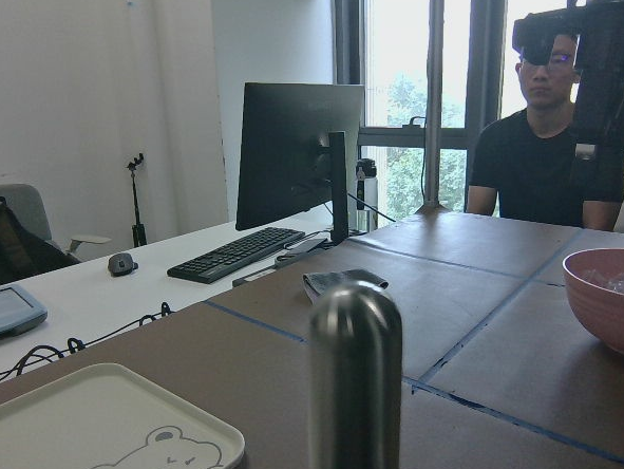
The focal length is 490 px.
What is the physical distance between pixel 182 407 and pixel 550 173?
135.4 cm

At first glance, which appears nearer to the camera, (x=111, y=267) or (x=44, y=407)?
(x=44, y=407)

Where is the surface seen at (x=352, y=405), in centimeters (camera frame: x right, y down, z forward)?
(0.8, 3.5, 10.0)

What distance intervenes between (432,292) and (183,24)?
6.703 ft

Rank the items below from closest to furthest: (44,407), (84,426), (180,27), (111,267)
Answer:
(84,426) < (44,407) < (111,267) < (180,27)

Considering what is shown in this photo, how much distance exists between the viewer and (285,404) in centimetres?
53.1

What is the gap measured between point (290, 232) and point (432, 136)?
0.513 meters

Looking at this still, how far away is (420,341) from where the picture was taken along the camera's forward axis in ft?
2.145

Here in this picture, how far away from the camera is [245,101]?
100.1cm

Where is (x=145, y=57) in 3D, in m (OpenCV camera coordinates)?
(-0.826, -0.876, 2.455)

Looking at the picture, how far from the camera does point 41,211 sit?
2.026 metres

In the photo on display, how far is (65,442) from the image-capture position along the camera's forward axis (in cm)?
48.2

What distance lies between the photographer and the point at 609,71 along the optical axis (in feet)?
1.490

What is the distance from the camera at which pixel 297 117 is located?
45.42 inches

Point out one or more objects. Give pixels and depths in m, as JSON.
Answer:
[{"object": "upright metal muddler", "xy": [356, 376], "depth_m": 0.099}]

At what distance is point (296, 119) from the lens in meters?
1.152

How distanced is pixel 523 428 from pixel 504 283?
1.305ft

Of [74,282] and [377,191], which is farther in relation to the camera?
[377,191]
